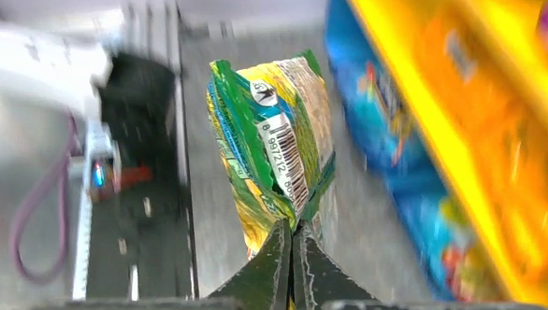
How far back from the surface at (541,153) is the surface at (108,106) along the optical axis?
About 11.7 centimetres.

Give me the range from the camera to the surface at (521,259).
Roughly 29.0 centimetres.

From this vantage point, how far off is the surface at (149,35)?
Roughly 67.8 centimetres from the viewpoint.

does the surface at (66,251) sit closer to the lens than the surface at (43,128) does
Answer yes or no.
Yes

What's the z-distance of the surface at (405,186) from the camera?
About 48.3 centimetres from the camera.

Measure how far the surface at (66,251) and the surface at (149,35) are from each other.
They're about 37.3 centimetres apart.

